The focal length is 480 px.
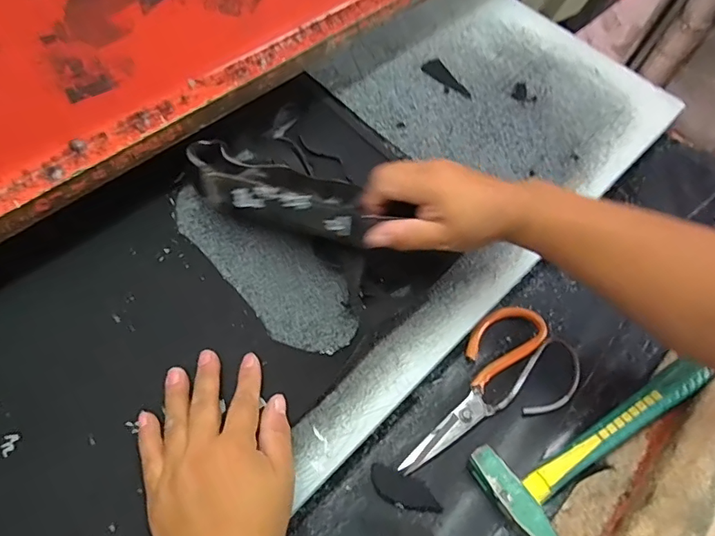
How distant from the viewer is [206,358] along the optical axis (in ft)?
1.25

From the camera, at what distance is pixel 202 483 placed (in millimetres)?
313

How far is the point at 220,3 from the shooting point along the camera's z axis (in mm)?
386

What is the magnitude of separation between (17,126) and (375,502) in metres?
0.39

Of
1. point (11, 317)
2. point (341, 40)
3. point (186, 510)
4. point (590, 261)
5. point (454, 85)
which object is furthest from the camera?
point (454, 85)

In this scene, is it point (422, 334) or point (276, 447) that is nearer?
point (276, 447)

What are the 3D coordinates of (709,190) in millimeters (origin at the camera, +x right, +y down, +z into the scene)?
(426, -94, 562)

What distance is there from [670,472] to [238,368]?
14.06 inches

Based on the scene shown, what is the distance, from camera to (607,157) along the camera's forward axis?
55.0 cm

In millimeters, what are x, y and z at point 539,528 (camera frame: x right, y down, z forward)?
(134, 191, 348)

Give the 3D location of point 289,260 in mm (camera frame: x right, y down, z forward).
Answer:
(-64, -7, 450)

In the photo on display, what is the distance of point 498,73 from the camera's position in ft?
1.97

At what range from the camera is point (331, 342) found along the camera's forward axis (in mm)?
416

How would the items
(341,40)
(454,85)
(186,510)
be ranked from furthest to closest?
(454,85) → (341,40) → (186,510)

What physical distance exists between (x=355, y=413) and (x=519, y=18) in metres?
0.59

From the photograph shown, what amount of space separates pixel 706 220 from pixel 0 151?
0.69 m

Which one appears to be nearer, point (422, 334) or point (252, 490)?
point (252, 490)

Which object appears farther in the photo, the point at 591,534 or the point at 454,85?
the point at 454,85

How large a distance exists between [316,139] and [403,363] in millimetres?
256

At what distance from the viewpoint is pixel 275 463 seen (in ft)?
1.11

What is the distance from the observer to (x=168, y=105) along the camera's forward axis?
40.8 cm

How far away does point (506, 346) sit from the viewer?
46.2cm

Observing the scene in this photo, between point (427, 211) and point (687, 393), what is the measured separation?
28.2 cm
